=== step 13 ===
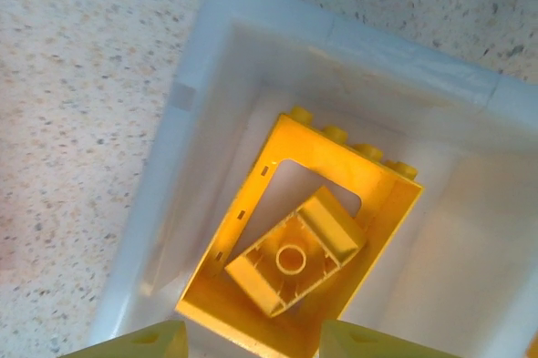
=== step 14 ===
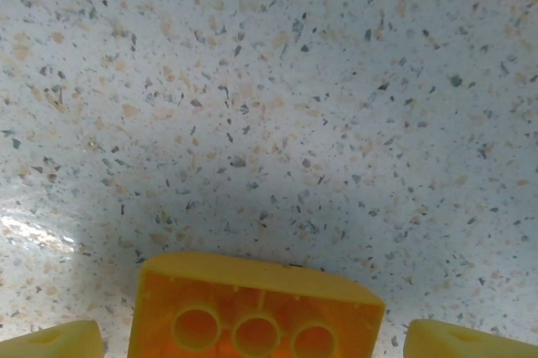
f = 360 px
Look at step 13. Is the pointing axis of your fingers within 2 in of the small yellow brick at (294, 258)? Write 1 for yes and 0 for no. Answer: 1
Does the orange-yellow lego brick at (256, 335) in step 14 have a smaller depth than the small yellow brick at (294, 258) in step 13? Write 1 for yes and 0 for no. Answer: 1
